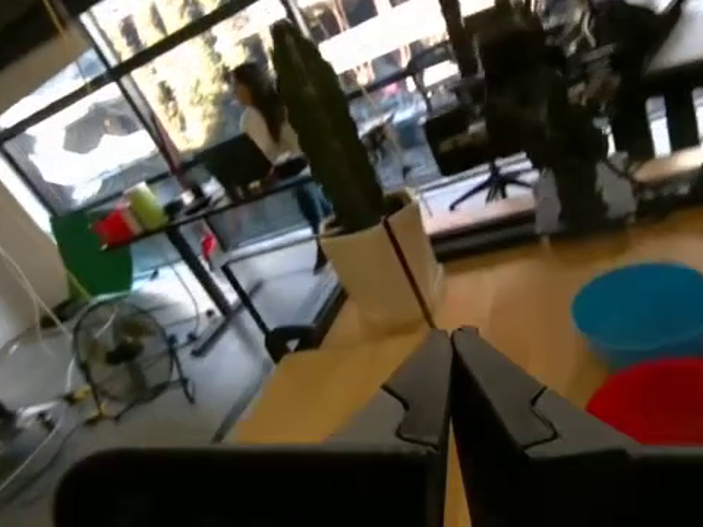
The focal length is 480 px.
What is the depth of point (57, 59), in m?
3.20
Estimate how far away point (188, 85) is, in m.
3.30
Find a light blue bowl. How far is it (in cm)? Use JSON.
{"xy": [645, 309], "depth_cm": 44.3}
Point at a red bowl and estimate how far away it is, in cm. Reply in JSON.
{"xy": [681, 401], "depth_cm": 33.5}
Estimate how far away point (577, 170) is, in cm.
59.1
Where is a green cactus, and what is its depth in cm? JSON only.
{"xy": [306, 79], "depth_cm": 49.5}
